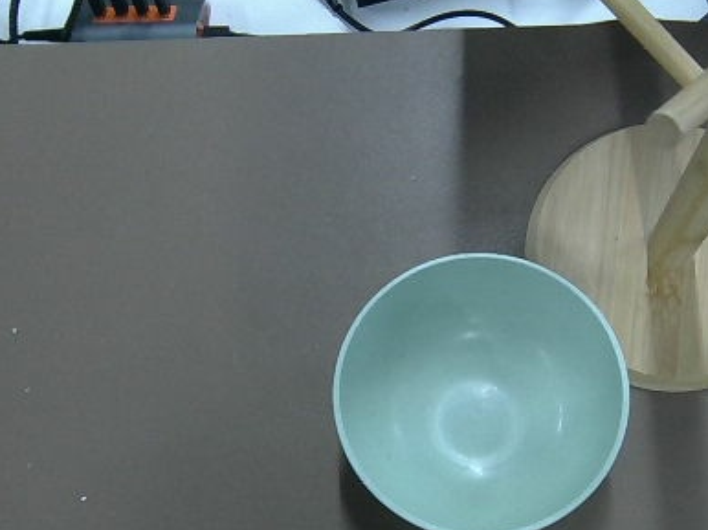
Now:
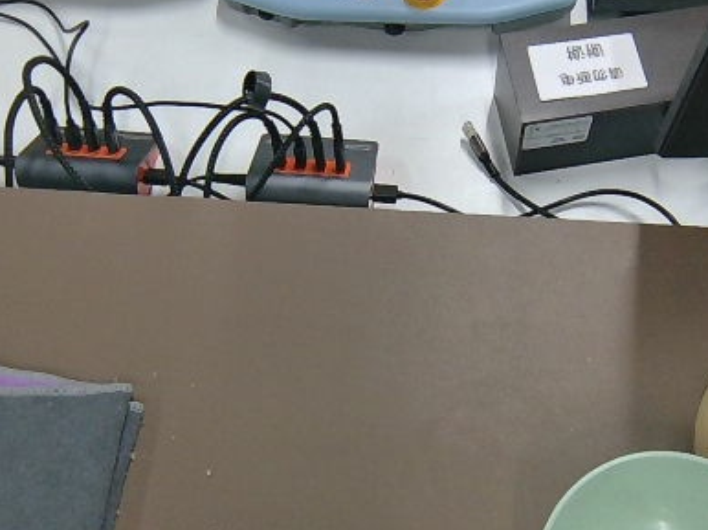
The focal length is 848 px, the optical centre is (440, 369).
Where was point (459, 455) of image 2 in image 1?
[278, 289]
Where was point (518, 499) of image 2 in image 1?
[341, 328]
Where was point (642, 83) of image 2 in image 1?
out of view
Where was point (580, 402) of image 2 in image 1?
[404, 223]
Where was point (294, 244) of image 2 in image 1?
[93, 85]
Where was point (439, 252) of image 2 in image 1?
[249, 79]
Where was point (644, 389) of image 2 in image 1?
[472, 203]
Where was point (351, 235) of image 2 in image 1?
[154, 70]
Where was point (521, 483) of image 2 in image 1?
[344, 311]
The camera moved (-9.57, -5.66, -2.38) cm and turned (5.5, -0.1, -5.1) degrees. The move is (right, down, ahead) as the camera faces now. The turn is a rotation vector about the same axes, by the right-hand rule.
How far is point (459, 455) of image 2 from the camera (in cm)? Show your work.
Match in image 1: (278, 289)
Lens distortion: small
Corrected for the turn = (278, 289) rotated by (-5.5, 0.1, 5.1) degrees = (284, 357)
Shift in x = 284 - 459 = -175 px
Pixels from centre = 284 - 440 = -156 px
Depth = (focal length · move right - pixels from centre · move ahead) / shift = (848 · (-9.57) - (-156) · (-2.38)) / (-175) = (-8115.36 - 371.28) / (-175) = -8486.64 / (-175) = 48.5 cm
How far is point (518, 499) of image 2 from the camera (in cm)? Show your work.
Match in image 1: (341, 328)
Lens distortion: small
Corrected for the turn = (341, 328) rotated by (-5.5, 0.1, 5.1) degrees = (343, 401)
Shift in x = 343 - 518 = -175 px
Pixels from centre = 343 - 440 = -97 px
Depth = (focal length · move right - pixels from centre · move ahead) / shift = (848 · (-9.57) - (-97) · (-2.38)) / (-175) = (-8115.36 - 230.86) / (-175) = -8346.22 / (-175) = 47.7 cm
